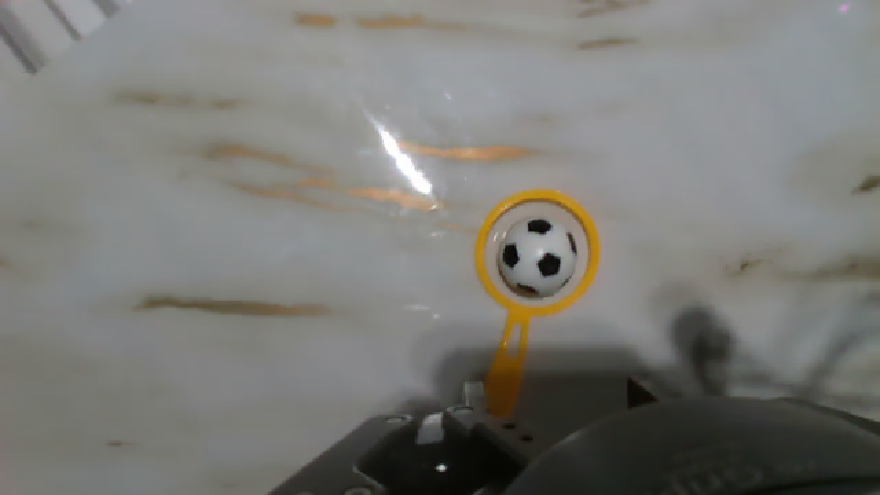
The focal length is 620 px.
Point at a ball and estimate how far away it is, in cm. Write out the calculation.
Position in the image: (539, 248)
Edges: (538, 217), (538, 296)
Apparent size = 296 - 217 = 79 px
Physical size ~ 3.4 cm
Depth = focal length * physical size / apparent size = 620 * 3.4 / 79 = 26.7 cm
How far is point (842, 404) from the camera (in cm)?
30.5
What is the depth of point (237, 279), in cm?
29.5
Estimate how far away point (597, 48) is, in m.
0.299
